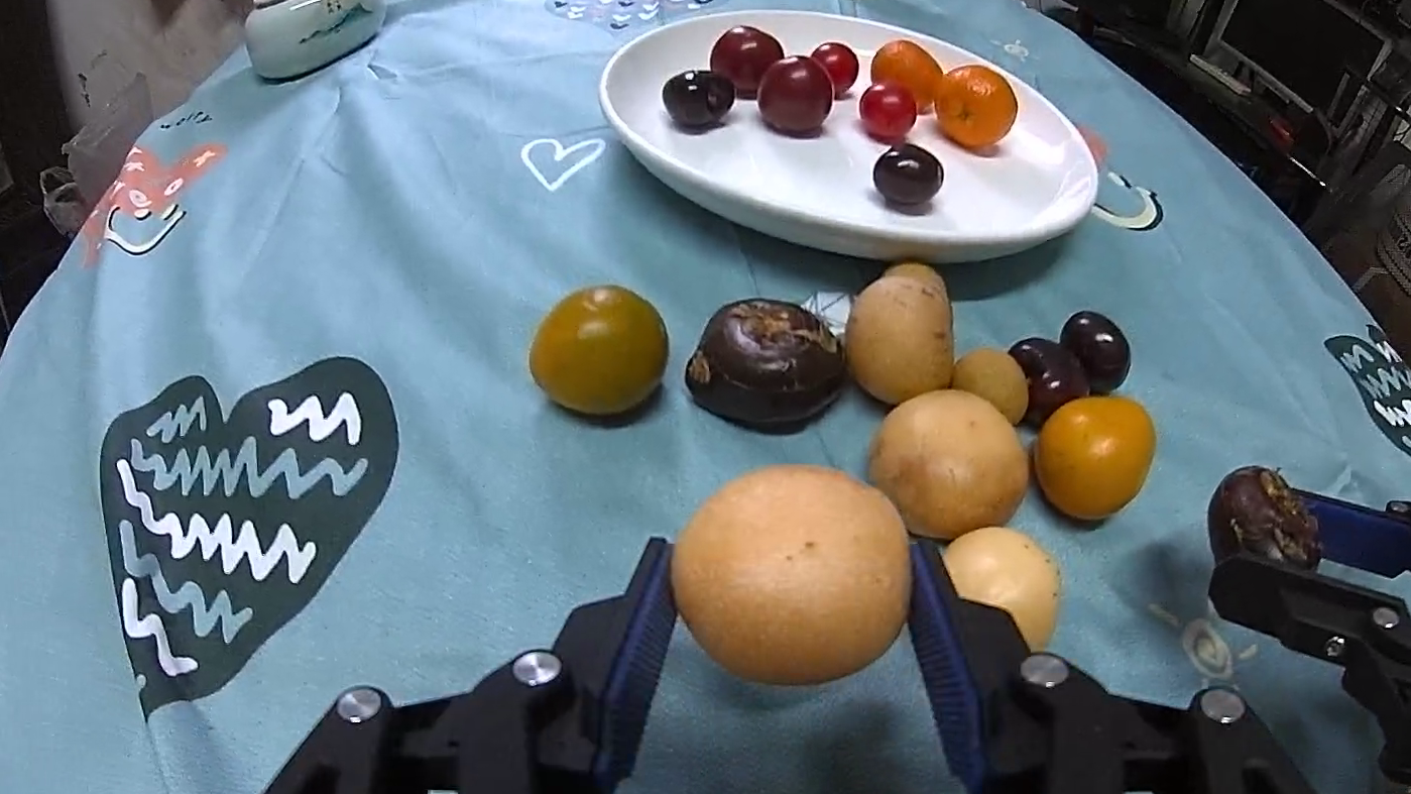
Prompt: If I'm facing the camera, should I look to my left or right of the pale tan round fruit at 791,570 to find the monitor?
Response: Left.

Prompt: A scan reads the image's pixels row by row starting from the bottom. Which does it reach first, the monitor or the pale tan round fruit at 791,570?
Response: The pale tan round fruit.

Prompt: Suppose a person claims the monitor is closer to the lens than the pale tan round fruit at 791,570. Is that person wrong or right?
Response: Wrong.

Prompt: In image coordinates where x increases rightward, what sign, negative or positive, does the horizontal displacement from the pale tan round fruit at 791,570 to the monitor have?
Response: Positive.

Prompt: If the image were mistakenly rotated a full 360 degrees, which side of centre would the white oval plate at 1016,197 land on, left or right?
Response: Right.

Prompt: To focus on the pale tan round fruit at 791,570 instead of the monitor, should a photographer set the lens nearer or farther?
Response: Nearer.

